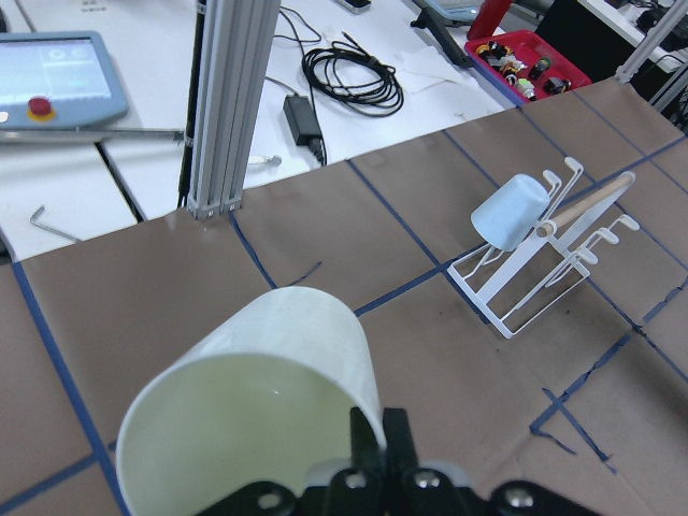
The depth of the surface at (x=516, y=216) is 640 millimeters.
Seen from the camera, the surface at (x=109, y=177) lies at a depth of 756 millimeters.
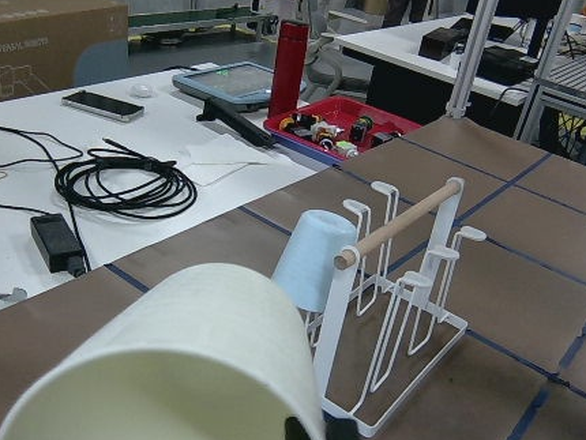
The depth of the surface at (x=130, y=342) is 141 millimeters.
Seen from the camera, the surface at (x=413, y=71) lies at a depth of 2111 millimeters.
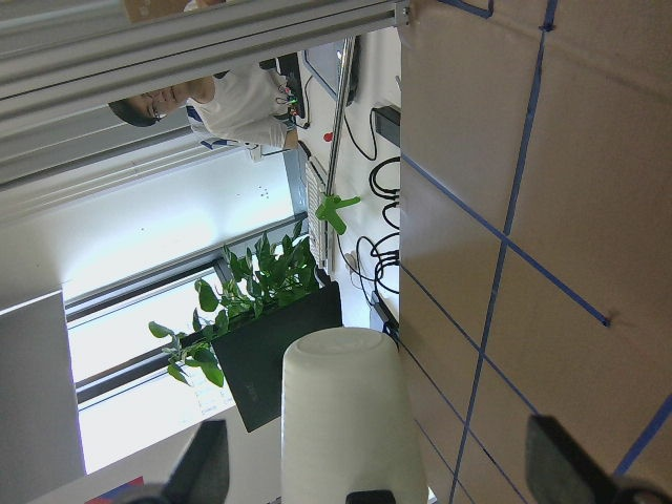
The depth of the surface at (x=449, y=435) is 1024 millimeters.
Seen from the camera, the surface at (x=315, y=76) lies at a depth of 1073 millimeters.
